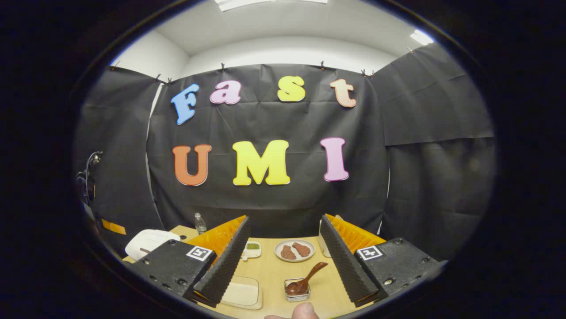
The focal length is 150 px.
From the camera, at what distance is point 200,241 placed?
78 mm

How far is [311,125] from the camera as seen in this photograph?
929 millimetres

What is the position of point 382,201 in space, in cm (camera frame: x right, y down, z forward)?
(75.5, 34.1, 85.7)

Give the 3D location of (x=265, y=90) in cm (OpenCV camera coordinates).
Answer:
(-13.5, -60.9, 93.6)

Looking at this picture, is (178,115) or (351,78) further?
(351,78)

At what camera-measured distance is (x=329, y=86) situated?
38.07 inches

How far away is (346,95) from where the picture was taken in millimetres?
953

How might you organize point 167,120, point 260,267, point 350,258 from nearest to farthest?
point 350,258, point 260,267, point 167,120

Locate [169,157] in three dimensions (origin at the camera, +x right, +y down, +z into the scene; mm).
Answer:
(-864, -45, 810)

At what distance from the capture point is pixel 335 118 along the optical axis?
0.936 m

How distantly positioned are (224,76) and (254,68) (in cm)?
26.4

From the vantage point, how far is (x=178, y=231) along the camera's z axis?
2.213 ft

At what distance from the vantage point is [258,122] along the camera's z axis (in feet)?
3.031

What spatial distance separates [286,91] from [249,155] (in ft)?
1.962

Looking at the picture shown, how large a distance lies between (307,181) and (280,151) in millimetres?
278

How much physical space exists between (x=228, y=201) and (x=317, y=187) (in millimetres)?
586

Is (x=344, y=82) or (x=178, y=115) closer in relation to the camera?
(x=178, y=115)

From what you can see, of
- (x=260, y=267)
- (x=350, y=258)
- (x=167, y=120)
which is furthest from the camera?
(x=167, y=120)

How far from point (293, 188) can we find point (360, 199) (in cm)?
49.5

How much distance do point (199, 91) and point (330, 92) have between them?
1057 millimetres

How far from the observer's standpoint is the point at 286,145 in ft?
3.003

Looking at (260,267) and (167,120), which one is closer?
(260,267)

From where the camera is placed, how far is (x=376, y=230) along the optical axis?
2.805 feet
